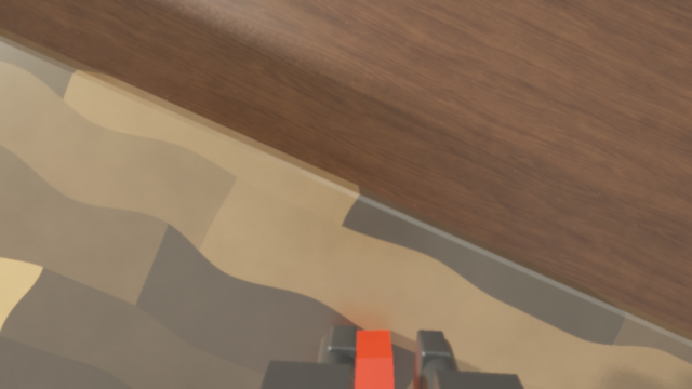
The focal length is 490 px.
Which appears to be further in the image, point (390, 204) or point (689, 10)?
point (689, 10)

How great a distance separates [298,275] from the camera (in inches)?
8.85

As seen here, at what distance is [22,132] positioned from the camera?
21.8 cm

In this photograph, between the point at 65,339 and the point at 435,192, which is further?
the point at 435,192

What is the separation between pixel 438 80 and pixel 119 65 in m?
0.740

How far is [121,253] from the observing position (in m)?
0.226

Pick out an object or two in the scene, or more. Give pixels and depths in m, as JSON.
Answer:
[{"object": "block", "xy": [374, 360], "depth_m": 0.203}]

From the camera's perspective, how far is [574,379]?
0.752 ft

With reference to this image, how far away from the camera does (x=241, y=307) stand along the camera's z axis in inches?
9.00

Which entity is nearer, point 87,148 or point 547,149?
point 87,148

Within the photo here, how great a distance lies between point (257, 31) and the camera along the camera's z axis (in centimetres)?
111.4

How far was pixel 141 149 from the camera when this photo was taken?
0.217 m

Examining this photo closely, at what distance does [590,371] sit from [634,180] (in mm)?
1079

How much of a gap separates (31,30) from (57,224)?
115.2 cm

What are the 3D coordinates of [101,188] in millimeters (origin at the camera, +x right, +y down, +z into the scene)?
(-111, -3, 221)

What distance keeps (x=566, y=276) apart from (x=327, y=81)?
2.433 ft

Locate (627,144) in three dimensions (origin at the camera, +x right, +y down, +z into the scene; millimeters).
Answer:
(651, -116, 1130)

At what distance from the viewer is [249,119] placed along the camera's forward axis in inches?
45.22
